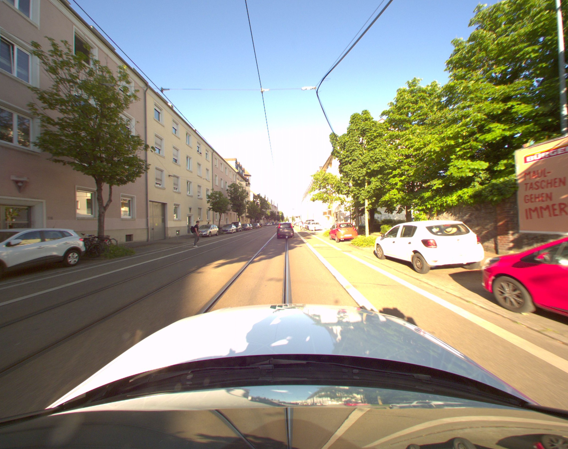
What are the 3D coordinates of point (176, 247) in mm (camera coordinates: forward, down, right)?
(14460, 1475, -7091)

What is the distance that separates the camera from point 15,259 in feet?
23.1

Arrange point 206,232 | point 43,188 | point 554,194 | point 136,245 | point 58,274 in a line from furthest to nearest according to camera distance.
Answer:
1. point 206,232
2. point 136,245
3. point 43,188
4. point 58,274
5. point 554,194

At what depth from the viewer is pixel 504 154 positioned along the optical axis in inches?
352

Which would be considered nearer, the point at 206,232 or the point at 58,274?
the point at 58,274

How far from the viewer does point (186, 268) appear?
24.3 ft

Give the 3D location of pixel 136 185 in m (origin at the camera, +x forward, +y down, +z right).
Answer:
(18.11, -3.17, -12.22)

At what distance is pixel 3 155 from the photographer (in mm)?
9605

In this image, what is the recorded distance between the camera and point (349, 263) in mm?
7959

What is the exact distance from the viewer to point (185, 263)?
8.29 metres

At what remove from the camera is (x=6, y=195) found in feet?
31.9

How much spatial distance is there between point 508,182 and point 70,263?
16497 mm

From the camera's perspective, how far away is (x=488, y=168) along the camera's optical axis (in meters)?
9.23

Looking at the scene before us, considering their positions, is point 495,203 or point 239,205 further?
point 239,205

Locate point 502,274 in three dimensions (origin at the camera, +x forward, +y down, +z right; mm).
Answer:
(3910, 878, 3905)

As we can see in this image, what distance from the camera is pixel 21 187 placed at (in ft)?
33.6

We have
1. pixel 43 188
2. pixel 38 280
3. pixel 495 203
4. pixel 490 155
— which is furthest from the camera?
pixel 43 188

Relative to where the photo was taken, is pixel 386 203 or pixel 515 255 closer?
pixel 515 255

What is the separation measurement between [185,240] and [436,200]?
62.9ft

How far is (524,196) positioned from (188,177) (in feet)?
95.6

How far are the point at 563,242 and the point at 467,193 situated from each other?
22.2 ft

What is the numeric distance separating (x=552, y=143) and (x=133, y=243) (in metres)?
22.8

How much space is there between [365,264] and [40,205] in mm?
15732
